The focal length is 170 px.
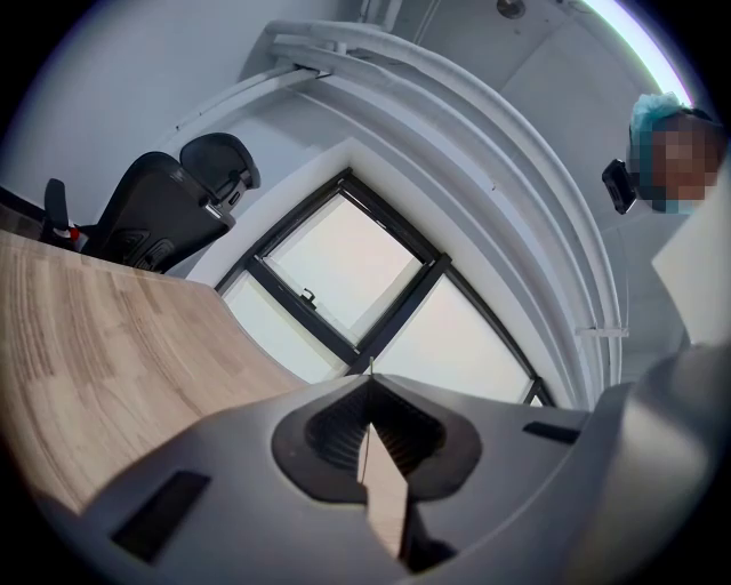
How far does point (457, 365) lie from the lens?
1117 millimetres

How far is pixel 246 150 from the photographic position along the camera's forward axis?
1.127 ft

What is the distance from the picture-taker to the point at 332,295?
3.323 ft

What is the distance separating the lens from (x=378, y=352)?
3.054 feet

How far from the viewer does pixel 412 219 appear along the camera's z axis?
105.8 centimetres

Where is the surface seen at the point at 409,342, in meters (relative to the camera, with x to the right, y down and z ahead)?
(0.277, 0.323, 1.070)

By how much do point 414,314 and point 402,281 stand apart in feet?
0.752

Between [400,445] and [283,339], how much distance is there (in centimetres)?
99.1

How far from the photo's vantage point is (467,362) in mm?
1136

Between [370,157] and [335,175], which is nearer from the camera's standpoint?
[370,157]

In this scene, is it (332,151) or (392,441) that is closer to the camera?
(392,441)

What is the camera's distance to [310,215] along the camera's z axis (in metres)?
1.001

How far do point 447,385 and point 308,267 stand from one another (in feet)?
4.055

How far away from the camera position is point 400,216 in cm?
108.3

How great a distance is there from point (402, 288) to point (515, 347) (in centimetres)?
116.5

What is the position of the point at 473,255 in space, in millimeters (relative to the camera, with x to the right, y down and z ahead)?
(627, -217, 907)

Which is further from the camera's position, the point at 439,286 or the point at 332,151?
the point at 439,286
